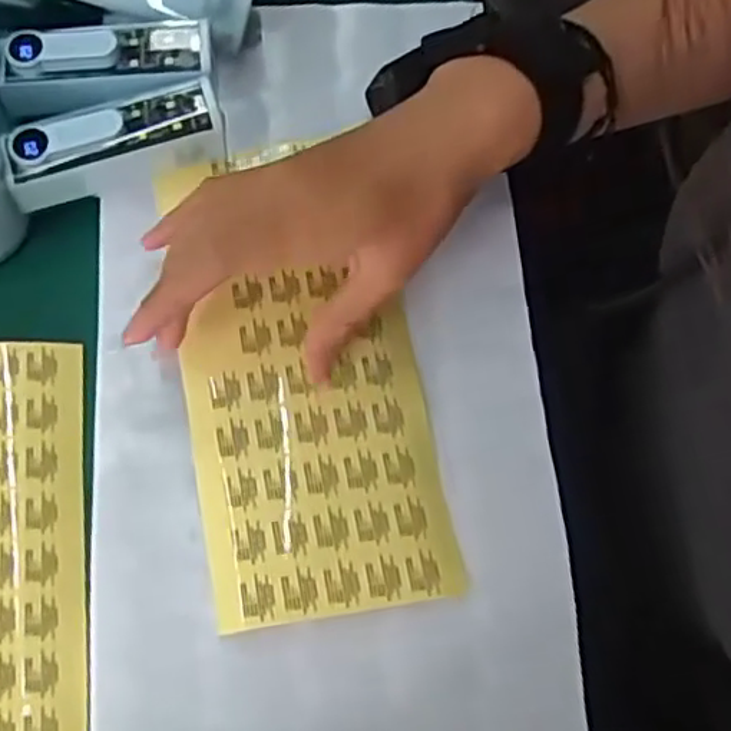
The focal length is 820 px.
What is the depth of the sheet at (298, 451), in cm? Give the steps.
Edge pixels: (285, 273), (344, 616)
Real size ≈ 15.3 cm
Size in pixels = √((344 − 285)² + (616 − 273)²) = 348 px
Distance from the camera = focal length × real size ÷ size in pixels = 820 × 15.3 ÷ 348 = 36.1 cm
